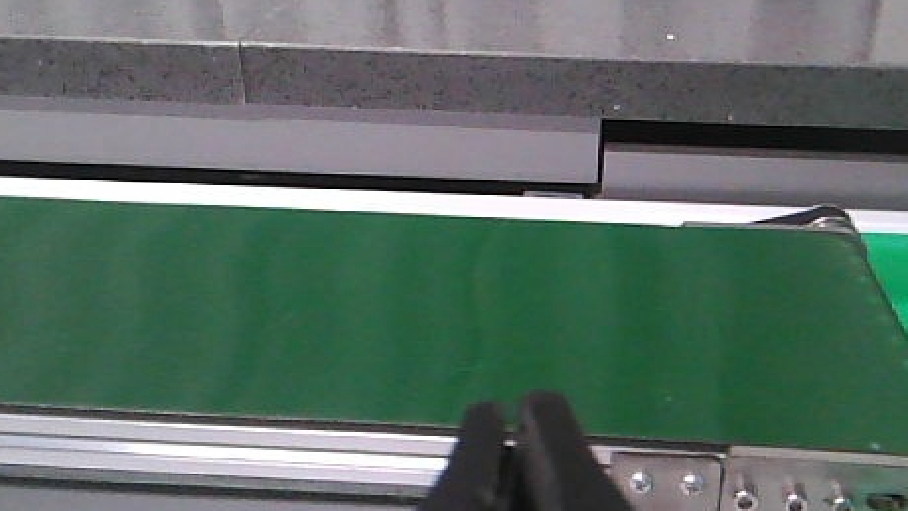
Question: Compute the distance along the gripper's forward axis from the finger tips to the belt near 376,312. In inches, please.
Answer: 8.9 inches

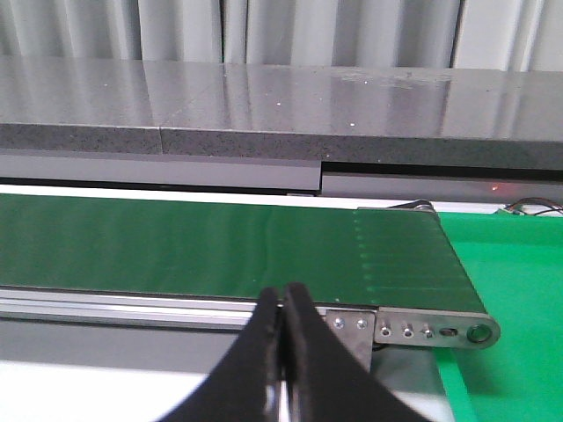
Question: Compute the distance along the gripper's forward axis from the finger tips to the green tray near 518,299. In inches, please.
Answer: 10.0 inches

